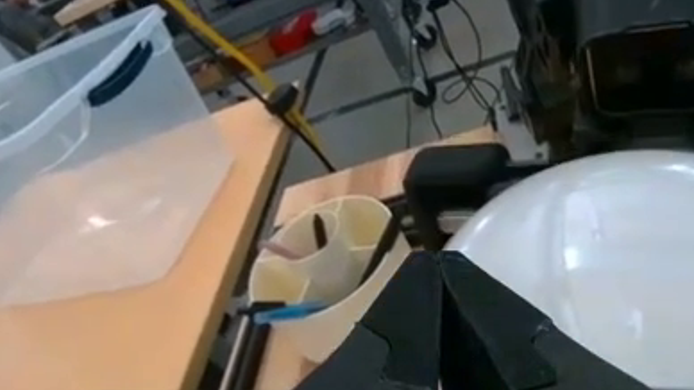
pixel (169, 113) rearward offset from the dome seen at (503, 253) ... 68.1 centimetres
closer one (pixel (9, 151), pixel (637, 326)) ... pixel (637, 326)
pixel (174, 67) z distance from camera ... 80.7 centimetres
